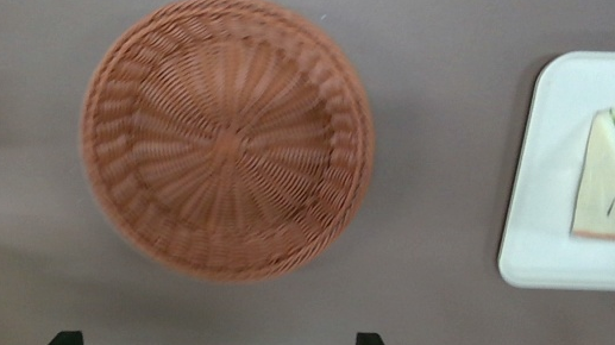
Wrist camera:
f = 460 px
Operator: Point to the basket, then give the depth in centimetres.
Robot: (228, 138), 51cm
